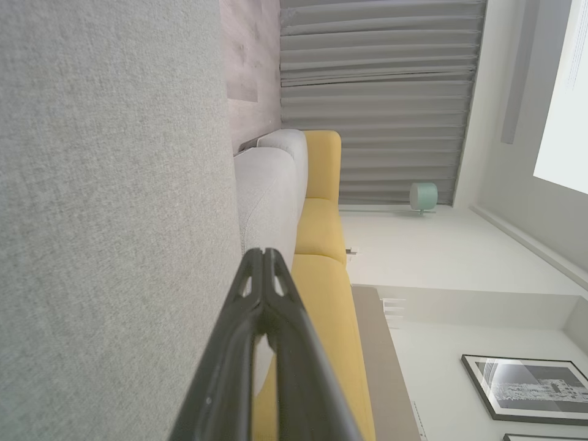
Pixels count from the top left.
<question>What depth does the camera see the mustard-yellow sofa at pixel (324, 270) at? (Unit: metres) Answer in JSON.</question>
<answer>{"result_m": 1.63}</answer>
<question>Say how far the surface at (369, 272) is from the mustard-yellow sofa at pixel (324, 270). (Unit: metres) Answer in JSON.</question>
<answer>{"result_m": 0.70}</answer>
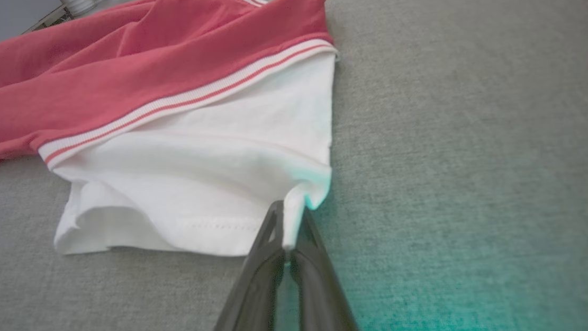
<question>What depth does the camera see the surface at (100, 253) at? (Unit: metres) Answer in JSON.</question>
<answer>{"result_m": 0.10}</answer>
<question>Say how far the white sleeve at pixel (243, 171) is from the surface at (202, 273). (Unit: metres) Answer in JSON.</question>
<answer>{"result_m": 0.04}</answer>
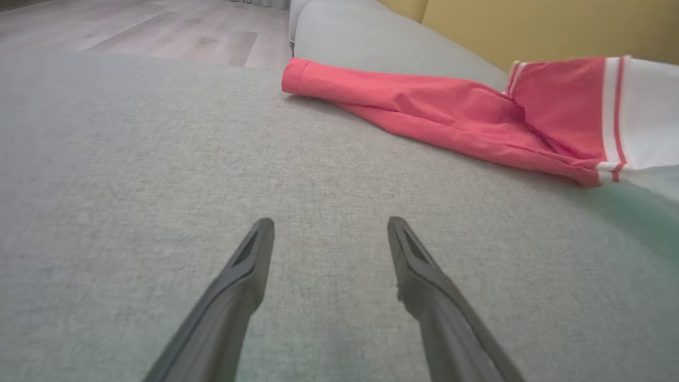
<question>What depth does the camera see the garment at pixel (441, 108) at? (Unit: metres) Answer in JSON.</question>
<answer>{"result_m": 0.29}</answer>
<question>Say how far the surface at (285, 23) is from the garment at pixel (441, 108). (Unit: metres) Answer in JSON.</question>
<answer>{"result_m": 2.66}</answer>
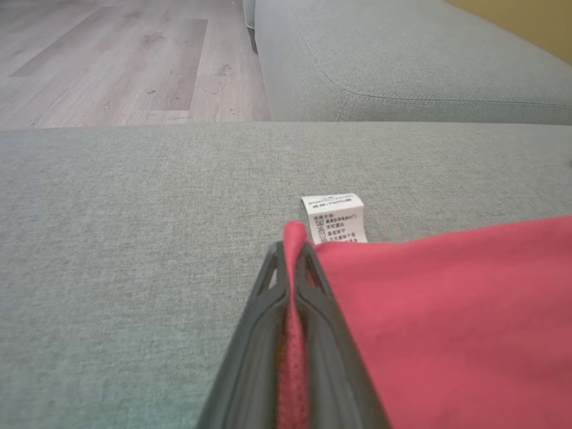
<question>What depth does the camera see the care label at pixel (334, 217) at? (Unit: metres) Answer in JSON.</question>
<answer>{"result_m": 0.14}</answer>
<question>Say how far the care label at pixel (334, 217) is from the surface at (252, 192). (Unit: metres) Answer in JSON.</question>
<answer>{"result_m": 0.05}</answer>
